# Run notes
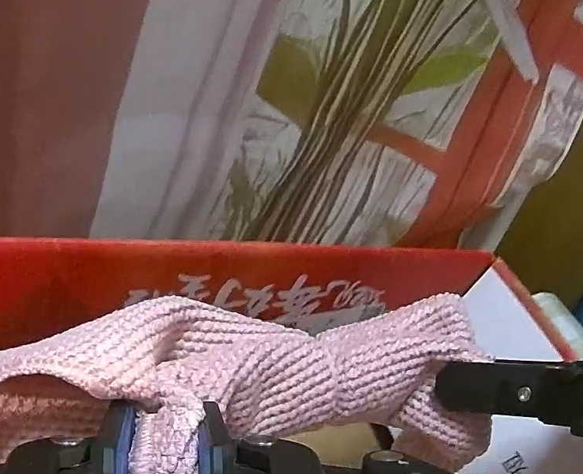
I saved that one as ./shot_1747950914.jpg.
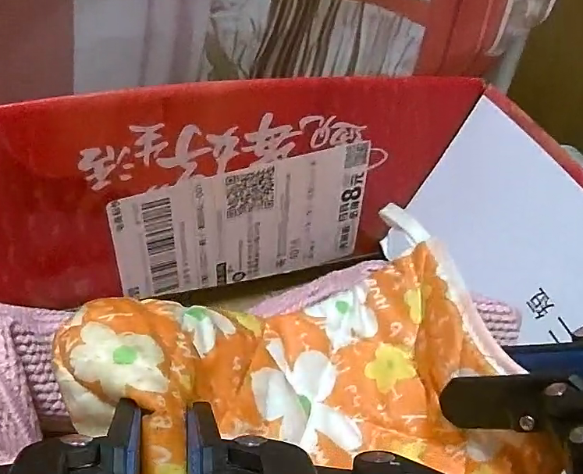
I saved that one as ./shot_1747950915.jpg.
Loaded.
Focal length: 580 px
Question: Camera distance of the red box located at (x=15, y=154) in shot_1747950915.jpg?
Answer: Estimated at 19.9 cm.

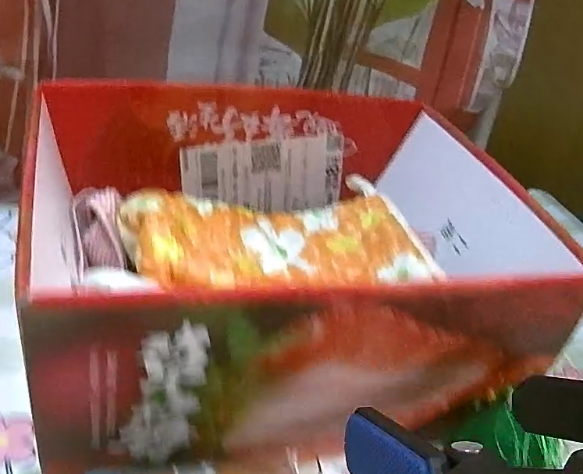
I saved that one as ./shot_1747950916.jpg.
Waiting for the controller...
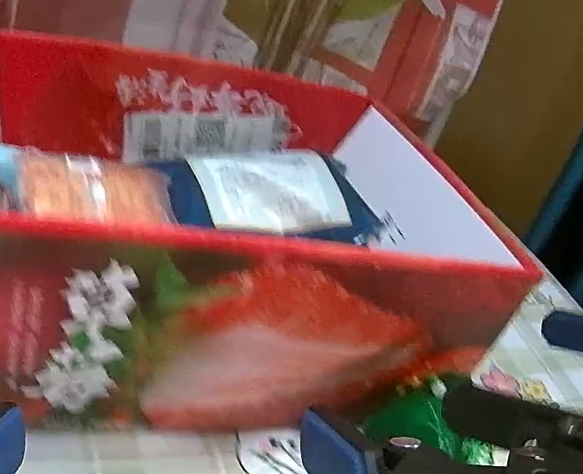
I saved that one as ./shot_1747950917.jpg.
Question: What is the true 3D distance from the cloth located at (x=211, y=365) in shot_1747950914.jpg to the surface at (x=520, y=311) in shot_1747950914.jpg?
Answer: ~21.2 cm

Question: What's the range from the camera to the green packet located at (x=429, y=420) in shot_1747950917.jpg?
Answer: The camera is 29.6 cm from the green packet located at (x=429, y=420) in shot_1747950917.jpg.

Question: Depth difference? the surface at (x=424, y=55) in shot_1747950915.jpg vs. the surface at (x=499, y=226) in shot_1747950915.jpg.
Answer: 18.7 cm, approximately.

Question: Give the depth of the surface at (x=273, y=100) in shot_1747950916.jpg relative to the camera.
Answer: Depth: 41.9 cm.

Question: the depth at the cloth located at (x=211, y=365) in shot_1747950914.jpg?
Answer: 15.5 cm, roughly.

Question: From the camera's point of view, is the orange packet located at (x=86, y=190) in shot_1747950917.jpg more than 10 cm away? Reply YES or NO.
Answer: YES

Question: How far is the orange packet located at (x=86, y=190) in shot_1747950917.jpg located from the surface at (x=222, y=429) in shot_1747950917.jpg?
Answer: roughly 14.6 cm

